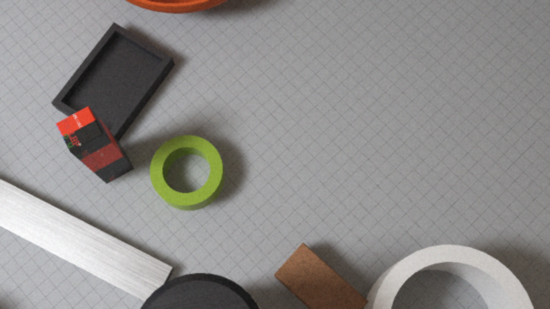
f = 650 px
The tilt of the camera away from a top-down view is 16 deg.
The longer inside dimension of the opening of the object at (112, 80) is 0.064 m.
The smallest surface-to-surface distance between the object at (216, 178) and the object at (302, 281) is 0.066 m.
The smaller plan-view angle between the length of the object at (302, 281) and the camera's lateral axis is 42 deg.
